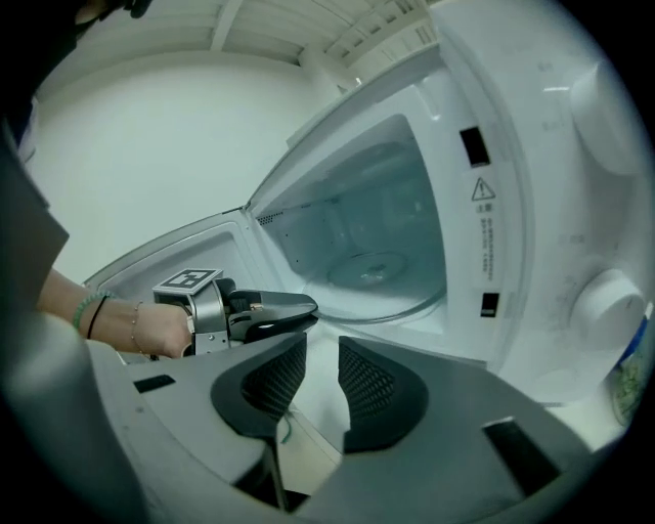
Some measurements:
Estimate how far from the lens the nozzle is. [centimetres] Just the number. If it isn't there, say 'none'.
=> none
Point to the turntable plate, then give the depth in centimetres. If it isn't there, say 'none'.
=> (x=384, y=275), 26.8 centimetres
